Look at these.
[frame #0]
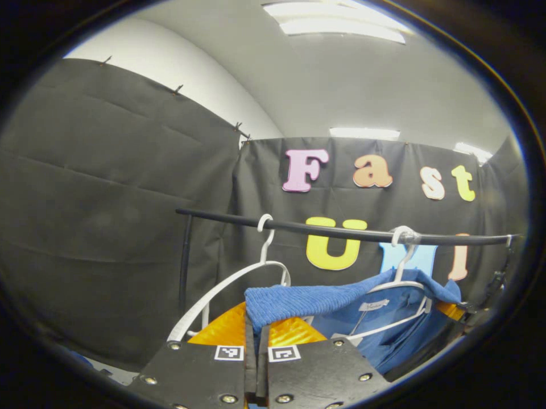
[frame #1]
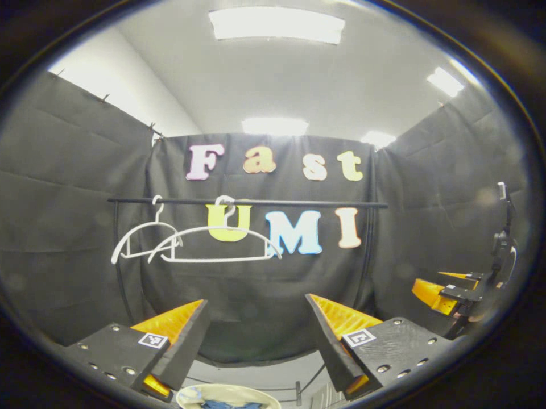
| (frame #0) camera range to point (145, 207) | 71.3 centimetres |
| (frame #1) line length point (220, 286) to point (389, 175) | 140.1 centimetres |
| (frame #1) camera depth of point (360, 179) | 122.5 centimetres |
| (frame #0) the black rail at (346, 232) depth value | 26.3 centimetres |
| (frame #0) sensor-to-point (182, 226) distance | 89.0 centimetres |
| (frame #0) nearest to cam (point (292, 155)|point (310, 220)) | point (310, 220) |
